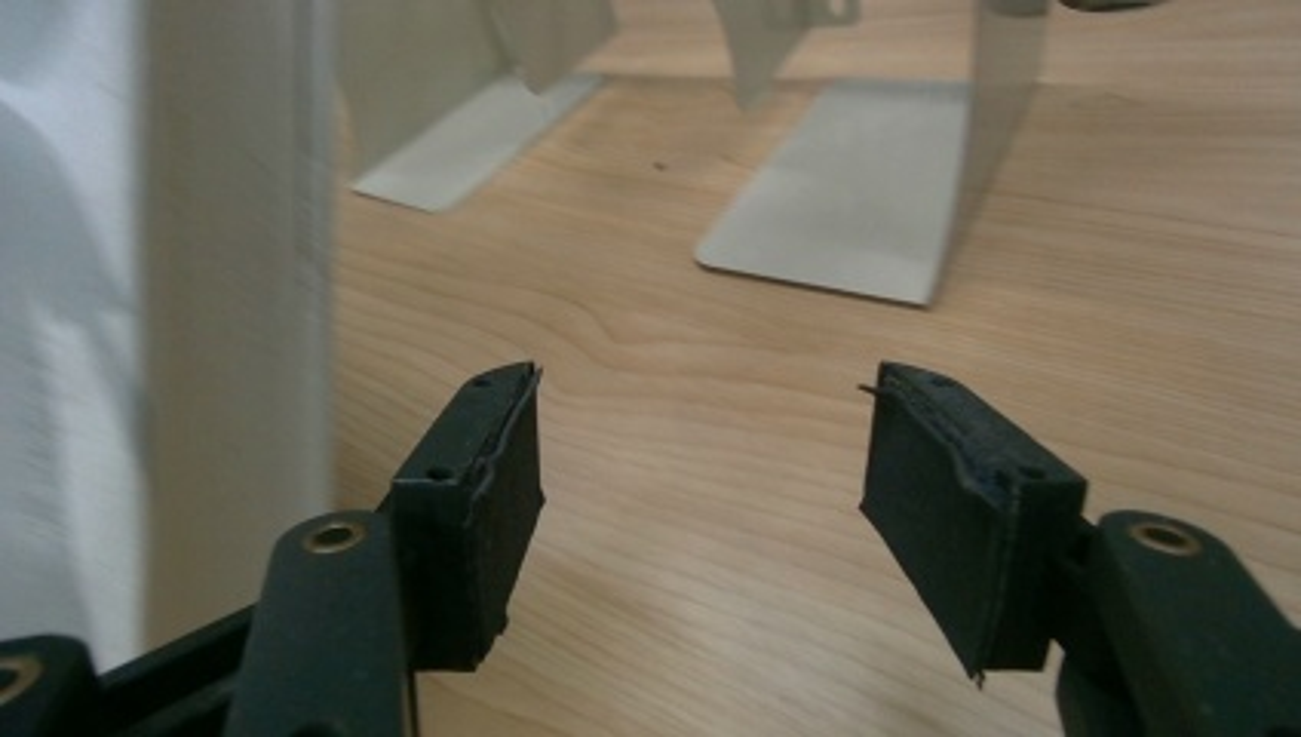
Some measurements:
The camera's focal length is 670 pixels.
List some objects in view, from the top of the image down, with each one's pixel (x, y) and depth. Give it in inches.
white panel: [406, 66]; 14.6 in
white metal bookend: [440, 96]; 15.4 in
white panel: [431, 173]; 13.8 in
white metal bookend: [876, 185]; 9.3 in

